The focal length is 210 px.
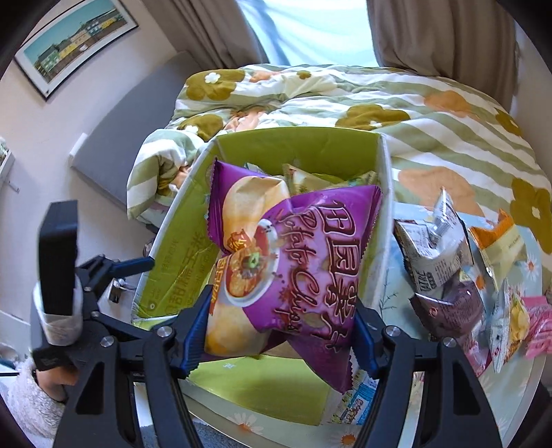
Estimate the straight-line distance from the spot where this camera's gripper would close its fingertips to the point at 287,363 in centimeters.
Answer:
17.4

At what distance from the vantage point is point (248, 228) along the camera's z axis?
0.100 metres

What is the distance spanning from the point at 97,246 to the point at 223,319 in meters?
1.377

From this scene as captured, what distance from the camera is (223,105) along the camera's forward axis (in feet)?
3.066

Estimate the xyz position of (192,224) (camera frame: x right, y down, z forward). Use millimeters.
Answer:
(-115, -13, 276)

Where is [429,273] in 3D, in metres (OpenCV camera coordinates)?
(0.189, 0.049, 0.209)

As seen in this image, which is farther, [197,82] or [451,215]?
[197,82]

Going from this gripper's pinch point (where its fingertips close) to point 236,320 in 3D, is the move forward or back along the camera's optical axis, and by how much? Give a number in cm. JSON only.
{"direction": "back", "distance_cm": 4.5}

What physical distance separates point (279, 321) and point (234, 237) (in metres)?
0.047

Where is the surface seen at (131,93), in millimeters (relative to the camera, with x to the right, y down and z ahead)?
(-878, -854, 844)

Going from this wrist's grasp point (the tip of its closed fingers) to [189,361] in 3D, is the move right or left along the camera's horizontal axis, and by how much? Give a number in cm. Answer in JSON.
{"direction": "left", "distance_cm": 3.3}

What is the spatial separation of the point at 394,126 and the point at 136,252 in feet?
5.045

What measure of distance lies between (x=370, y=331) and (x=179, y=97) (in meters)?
1.298

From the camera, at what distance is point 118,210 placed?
1.050m

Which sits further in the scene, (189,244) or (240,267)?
(189,244)

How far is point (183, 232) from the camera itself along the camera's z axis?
0.262m

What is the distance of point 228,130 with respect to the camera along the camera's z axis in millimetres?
881

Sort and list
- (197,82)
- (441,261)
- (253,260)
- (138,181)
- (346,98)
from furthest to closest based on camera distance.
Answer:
(197,82) → (346,98) → (138,181) → (441,261) → (253,260)

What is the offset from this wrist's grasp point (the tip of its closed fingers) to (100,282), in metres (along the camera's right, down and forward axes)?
(-0.153, 0.006, 0.004)

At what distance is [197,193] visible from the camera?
0.924 ft

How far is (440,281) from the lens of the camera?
20.5 centimetres

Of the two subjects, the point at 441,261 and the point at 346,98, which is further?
the point at 346,98

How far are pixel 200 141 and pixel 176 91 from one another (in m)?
0.705

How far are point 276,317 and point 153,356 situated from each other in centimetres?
5.1

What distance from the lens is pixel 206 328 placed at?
0.087 metres

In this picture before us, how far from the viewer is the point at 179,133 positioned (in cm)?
69.6

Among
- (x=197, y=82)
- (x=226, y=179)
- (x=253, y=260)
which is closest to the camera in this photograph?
(x=253, y=260)
